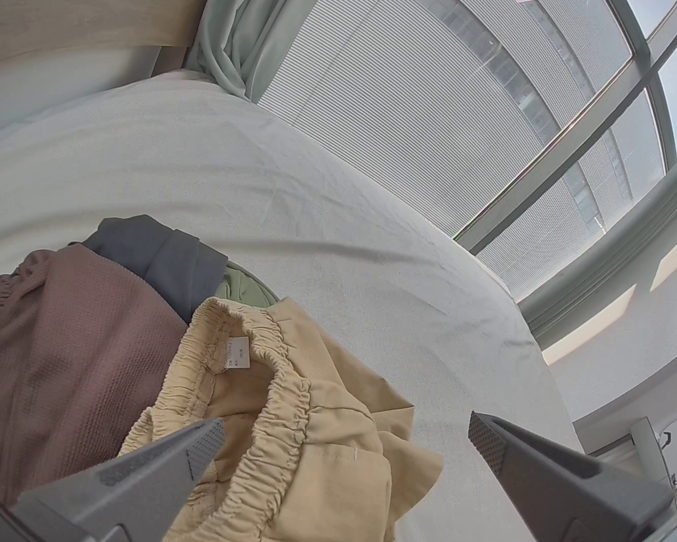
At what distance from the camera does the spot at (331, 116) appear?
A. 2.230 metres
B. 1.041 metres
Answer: B
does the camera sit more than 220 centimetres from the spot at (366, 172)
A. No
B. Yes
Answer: A
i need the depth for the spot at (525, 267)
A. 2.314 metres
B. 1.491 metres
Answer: B
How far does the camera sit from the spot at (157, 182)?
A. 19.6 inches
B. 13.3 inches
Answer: B
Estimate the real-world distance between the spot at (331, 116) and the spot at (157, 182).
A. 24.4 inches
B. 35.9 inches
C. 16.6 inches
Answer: B
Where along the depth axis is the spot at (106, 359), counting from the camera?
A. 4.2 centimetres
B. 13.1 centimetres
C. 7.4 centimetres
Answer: B
